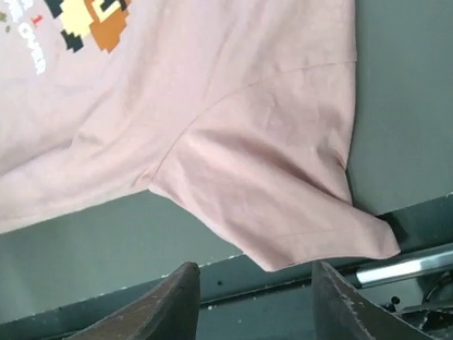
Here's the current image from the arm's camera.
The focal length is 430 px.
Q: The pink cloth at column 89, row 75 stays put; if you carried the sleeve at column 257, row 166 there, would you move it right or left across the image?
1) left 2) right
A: 1) left
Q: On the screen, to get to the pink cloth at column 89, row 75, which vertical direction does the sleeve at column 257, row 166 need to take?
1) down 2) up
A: 2) up
